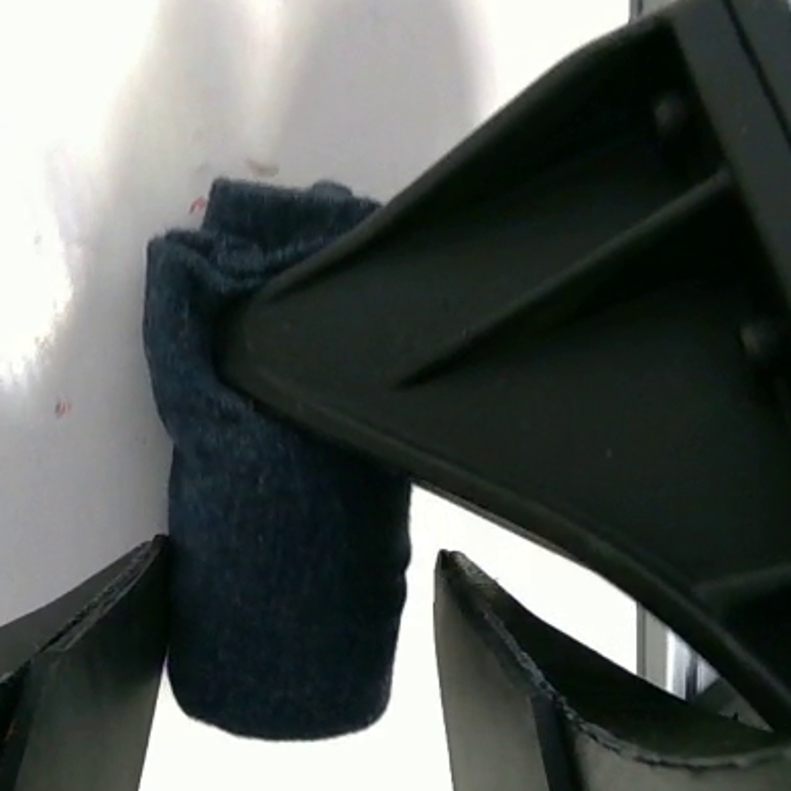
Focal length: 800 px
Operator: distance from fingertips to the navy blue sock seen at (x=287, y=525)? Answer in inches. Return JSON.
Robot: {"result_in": 1.1}
